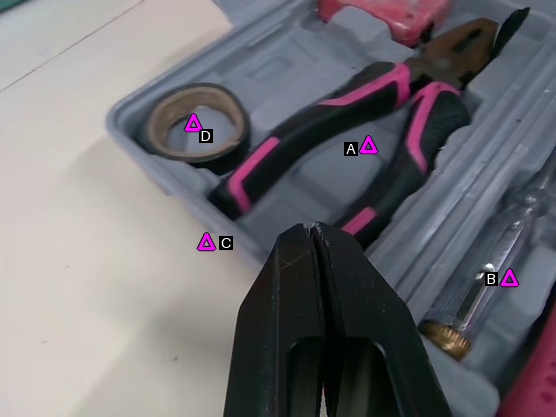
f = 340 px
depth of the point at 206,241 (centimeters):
12
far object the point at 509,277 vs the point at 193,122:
point at 193,122
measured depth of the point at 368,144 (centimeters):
14
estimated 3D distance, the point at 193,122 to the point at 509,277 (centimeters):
13
